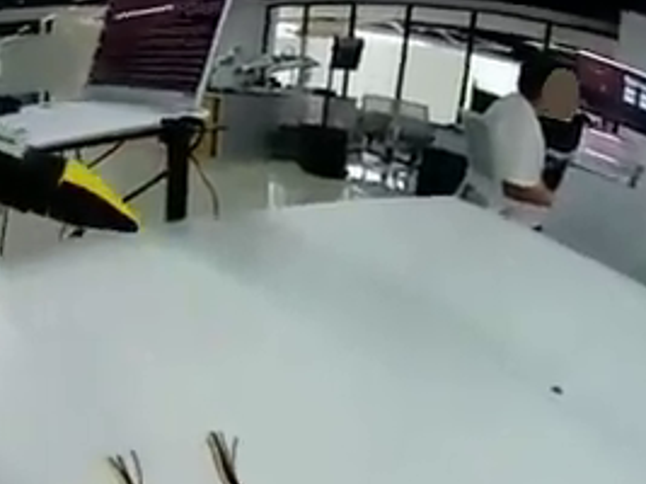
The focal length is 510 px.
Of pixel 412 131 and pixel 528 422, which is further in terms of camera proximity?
pixel 412 131

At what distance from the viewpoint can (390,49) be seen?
6.00 meters

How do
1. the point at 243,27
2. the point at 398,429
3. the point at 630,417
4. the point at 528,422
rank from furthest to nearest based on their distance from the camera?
the point at 243,27 → the point at 630,417 → the point at 528,422 → the point at 398,429

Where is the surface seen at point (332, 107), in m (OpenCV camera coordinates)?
(0.151, -1.504, 5.591)

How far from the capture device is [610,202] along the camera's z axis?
96.7 centimetres

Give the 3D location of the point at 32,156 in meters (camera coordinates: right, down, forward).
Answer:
(-0.138, -0.050, 0.223)

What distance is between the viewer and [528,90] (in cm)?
218.0

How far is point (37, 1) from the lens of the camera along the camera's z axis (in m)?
4.80

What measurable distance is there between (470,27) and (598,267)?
18.131ft

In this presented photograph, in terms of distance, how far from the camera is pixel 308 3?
6.18m

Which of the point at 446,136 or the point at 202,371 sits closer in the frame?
the point at 202,371

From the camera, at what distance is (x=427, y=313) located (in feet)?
1.68

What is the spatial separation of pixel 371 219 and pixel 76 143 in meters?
0.48

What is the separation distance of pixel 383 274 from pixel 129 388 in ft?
1.14

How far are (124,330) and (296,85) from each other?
5.46m

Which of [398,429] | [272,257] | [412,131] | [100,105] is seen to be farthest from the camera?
[412,131]

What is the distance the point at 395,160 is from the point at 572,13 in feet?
8.91

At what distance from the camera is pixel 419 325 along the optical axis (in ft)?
1.58

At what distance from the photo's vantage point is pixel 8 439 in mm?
244

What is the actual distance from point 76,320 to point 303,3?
6612 millimetres

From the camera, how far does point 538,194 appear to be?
2.14 metres

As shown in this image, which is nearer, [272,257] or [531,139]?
[272,257]

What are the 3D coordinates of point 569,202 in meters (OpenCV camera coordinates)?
(0.531, -0.115, 1.018)
